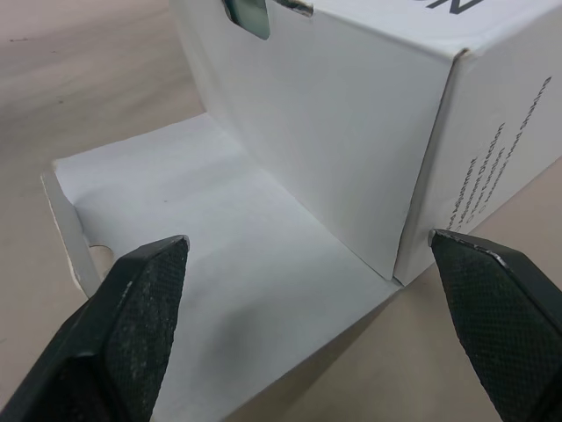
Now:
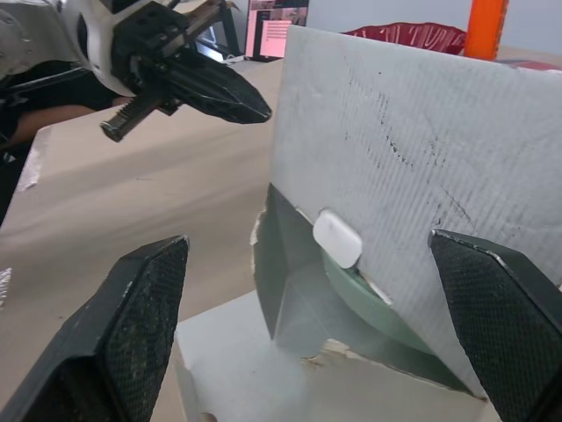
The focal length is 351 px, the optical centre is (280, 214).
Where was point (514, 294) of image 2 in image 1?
on the gripper
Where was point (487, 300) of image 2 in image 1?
on the gripper
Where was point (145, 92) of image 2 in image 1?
out of view
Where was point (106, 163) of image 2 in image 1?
out of view
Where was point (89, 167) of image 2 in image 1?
out of view
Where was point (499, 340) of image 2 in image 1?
on the gripper
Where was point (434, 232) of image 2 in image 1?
on the gripper
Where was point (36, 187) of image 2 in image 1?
out of view
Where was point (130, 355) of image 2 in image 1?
on the gripper
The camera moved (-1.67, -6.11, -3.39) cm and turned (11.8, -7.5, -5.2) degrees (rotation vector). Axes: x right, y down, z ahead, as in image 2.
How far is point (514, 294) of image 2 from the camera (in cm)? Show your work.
In image 1: it moves with the camera, so can't triangulate
Depth ~ 6.5 cm
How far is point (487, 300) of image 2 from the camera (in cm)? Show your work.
In image 1: it moves with the camera, so can't triangulate
Depth ~ 7.3 cm
